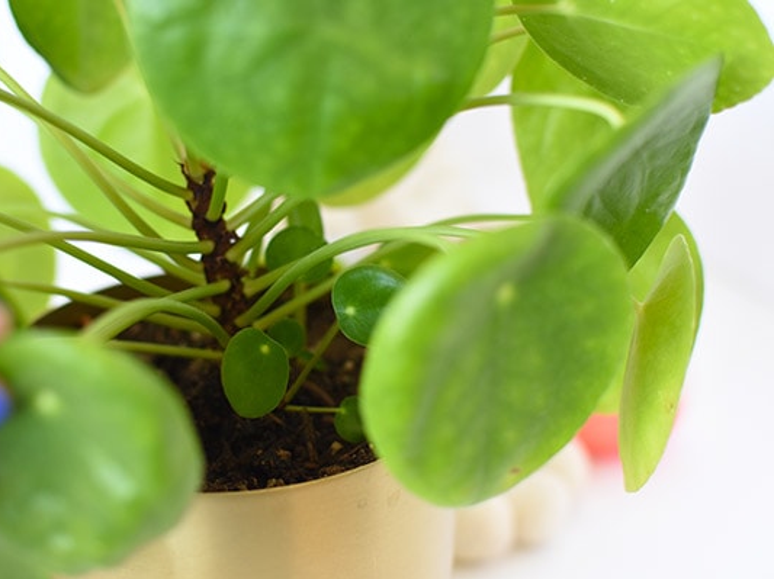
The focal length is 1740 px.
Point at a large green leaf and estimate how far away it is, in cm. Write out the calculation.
Location: (497, 357)
Edges: (392, 470), (604, 238)
Size in pixels = sqrt((604 - 392)^2 + (470 - 238)^2) = 314 px
True size: about 5.5 cm
Distance from the camera = focal length * true size / size in pixels = 1740 * 5.5 / 314 = 30.5 cm
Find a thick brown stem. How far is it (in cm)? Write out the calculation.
Location: (220, 250)
Edges: (185, 167), (237, 328)
Size in pixels = sqrt((237 - 185)^2 + (328 - 167)^2) = 169 px
True size: about 4.1 cm
Distance from the camera = focal length * true size / size in pixels = 1740 * 4.1 / 169 = 42.2 cm
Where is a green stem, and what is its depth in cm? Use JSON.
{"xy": [71, 134], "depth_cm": 39.3}
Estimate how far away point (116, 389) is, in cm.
28.5
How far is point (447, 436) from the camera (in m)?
0.31
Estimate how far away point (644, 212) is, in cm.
35.5
